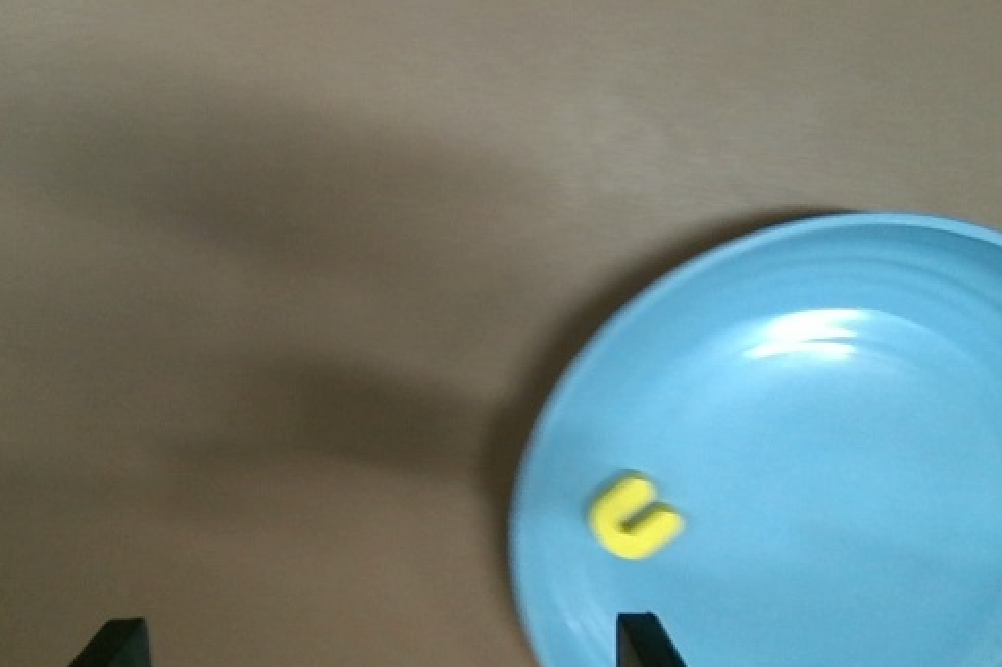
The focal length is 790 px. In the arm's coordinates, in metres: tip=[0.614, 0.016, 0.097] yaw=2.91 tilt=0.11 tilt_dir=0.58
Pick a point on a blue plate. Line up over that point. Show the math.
Blue plate: at (800, 519)
Going straight down, the gripper lands at: (423, 461)
Gap right in the picture ≈ 0.121 m
Gap up in the picture ≈ -0.017 m
Picture right, in the arm's axes = (cos(yaw), sin(yaw)) = (cos(2.91), sin(2.91)) = (-0.973, 0.230)
Picture up, in the arm's axes = (-sin(yaw), cos(yaw)) = (-0.230, -0.973)
Move = gap right × picture right + gap up × picture up = 0.121 × (-0.973, 0.230) + (-0.017) × (-0.230, -0.973) = (-0.114, 0.044) m
New position = tip + move = (0.614, 0.016) + (-0.114, 0.044) = (0.500, 0.060) m
Distance to move = √((-0.114)² + 0.044²) = 0.122 m
Lined up before moving (within 0.02 m)? 0.122 ≥ 0.02, so no
